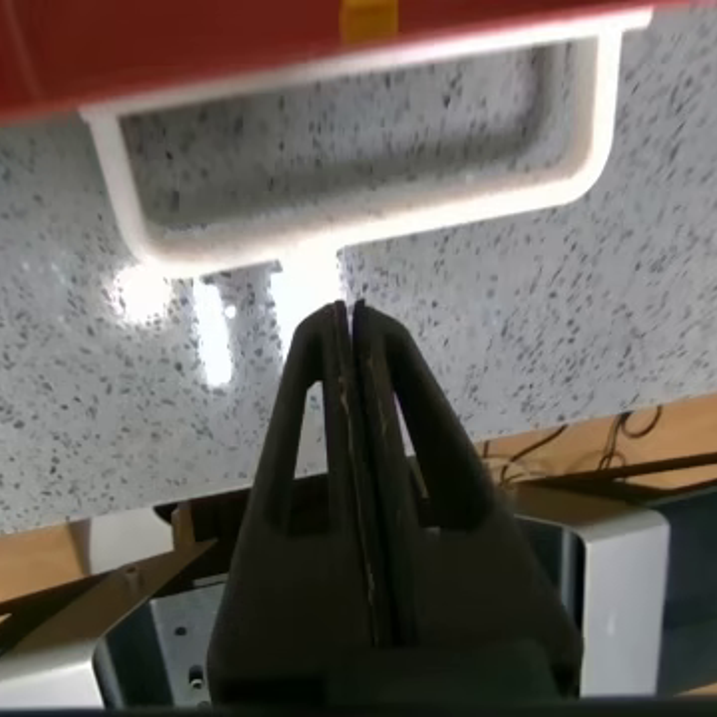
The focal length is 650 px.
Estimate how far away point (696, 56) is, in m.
0.222
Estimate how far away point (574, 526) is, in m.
0.348
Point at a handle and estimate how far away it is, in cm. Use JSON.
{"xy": [415, 208], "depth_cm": 19.2}
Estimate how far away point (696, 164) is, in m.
0.240
